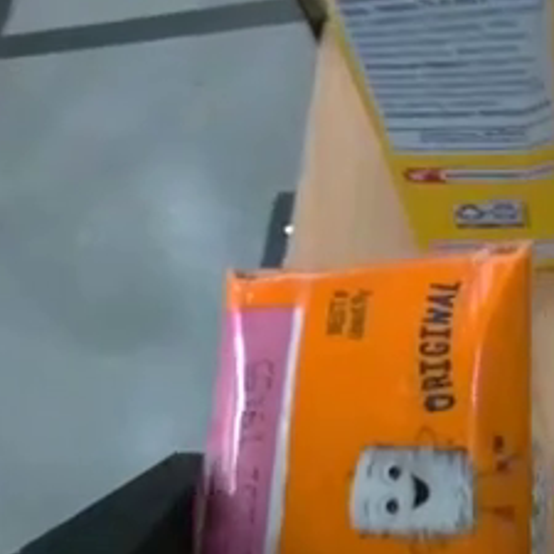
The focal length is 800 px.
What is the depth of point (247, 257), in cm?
150.6
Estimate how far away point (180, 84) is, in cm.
172.8
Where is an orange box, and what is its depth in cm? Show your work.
Location: (375, 547)
Edges: (200, 519), (530, 519)
Span in pixels = 530 − 200 = 330 px
Physical span ≈ 3.8 cm
Distance from the camera = focal length × physical span ÷ span in pixels = 800 × 3.8 ÷ 330 = 9.2 cm
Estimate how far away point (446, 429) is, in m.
0.087
